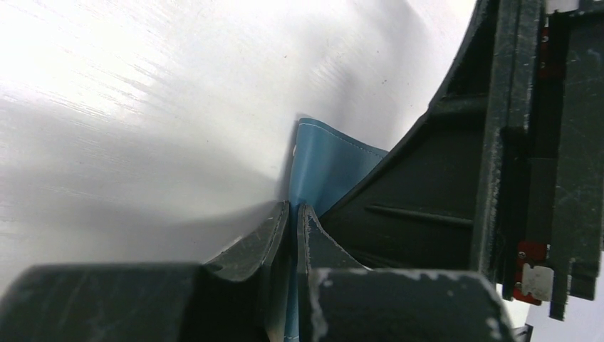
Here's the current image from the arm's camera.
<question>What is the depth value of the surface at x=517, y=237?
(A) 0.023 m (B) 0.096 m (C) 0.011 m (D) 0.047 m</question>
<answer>B</answer>
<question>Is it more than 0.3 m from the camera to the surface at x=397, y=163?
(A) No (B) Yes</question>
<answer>A</answer>
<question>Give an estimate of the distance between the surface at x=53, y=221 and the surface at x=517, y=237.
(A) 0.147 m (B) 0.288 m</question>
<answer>A</answer>
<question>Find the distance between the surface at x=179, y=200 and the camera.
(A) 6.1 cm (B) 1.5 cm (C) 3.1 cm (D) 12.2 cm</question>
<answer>D</answer>
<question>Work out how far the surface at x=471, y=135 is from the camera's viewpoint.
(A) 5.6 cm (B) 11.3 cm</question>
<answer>B</answer>
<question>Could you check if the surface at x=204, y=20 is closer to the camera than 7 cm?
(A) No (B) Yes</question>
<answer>A</answer>
